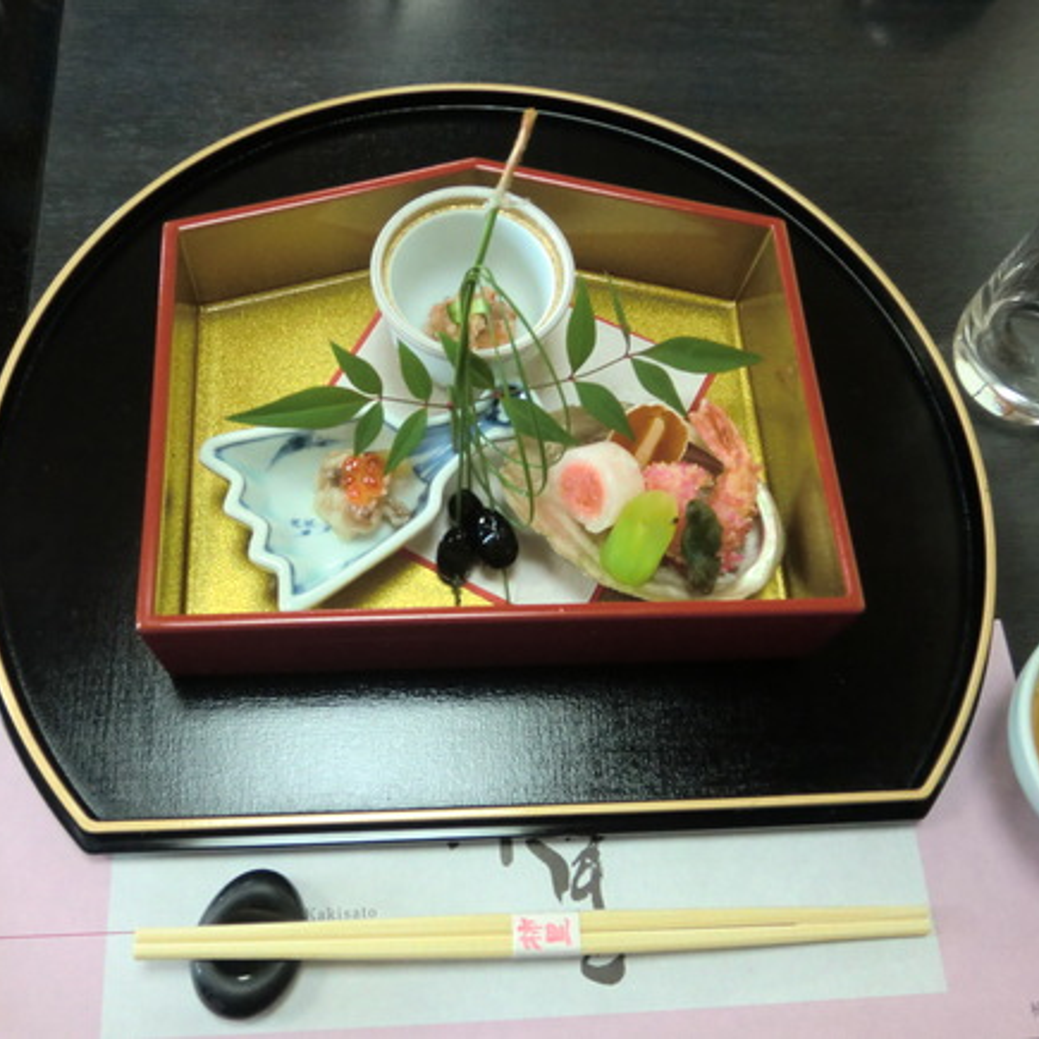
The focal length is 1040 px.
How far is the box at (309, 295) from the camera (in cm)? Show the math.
Opposite edges: (147, 432), (830, 432)
True size ≈ 23.5 cm
Apparent size = 830 - 147 = 683 px
Depth = focal length * true size / apparent size = 1040 * 23.5 / 683 = 35.8 cm
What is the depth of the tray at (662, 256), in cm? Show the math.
Opposite edges: (148, 417), (826, 417)
True size ≈ 23.3 cm
Apparent size = 826 - 148 = 678 px
Depth = focal length * true size / apparent size = 1040 * 23.3 / 678 = 35.7 cm
